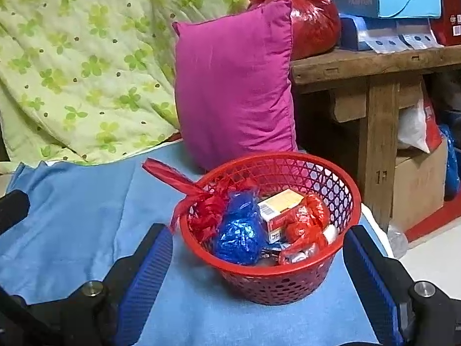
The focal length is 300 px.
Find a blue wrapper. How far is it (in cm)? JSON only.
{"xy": [240, 240], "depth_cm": 36.4}
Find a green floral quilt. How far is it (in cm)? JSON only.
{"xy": [78, 39], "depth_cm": 107.3}
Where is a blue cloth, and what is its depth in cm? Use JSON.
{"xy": [204, 336], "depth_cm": 35.9}
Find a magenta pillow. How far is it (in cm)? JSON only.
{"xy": [234, 102], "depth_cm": 54.6}
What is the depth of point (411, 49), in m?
0.62
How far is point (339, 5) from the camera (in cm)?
68.7
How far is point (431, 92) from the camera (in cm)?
110.7
